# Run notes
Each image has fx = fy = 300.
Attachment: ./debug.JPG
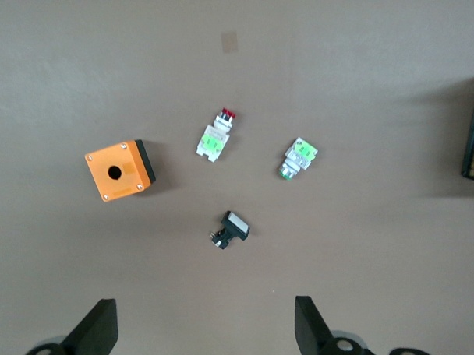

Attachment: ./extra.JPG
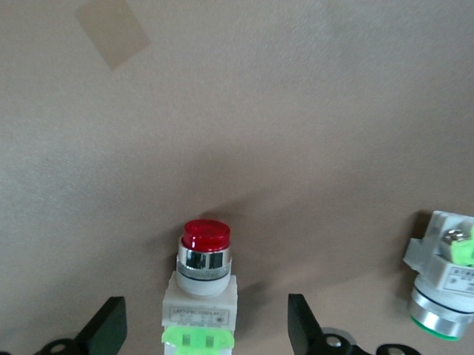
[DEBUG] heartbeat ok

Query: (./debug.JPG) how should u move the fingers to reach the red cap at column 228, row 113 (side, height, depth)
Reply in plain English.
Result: 1.3 cm right, 15.4 cm up and 32.3 cm forward to get there.
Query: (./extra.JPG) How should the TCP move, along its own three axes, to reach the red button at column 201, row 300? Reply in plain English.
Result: 0.2 cm left, 0.8 cm up and 1.3 cm back to reach the red button at column 201, row 300.
